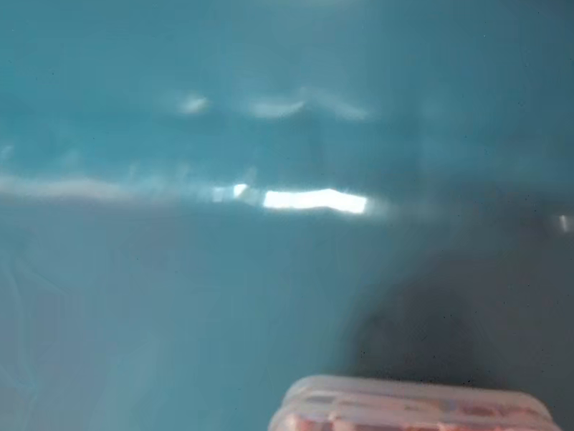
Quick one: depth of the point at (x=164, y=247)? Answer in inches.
about 5.2 inches
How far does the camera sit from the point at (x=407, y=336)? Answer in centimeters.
about 11.0 centimeters
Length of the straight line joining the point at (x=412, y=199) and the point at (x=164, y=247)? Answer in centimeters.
about 6.3 centimeters
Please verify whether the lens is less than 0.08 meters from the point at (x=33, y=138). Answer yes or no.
no
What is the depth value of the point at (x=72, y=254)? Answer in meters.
about 0.139 meters
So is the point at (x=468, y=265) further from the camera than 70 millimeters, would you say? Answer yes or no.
yes
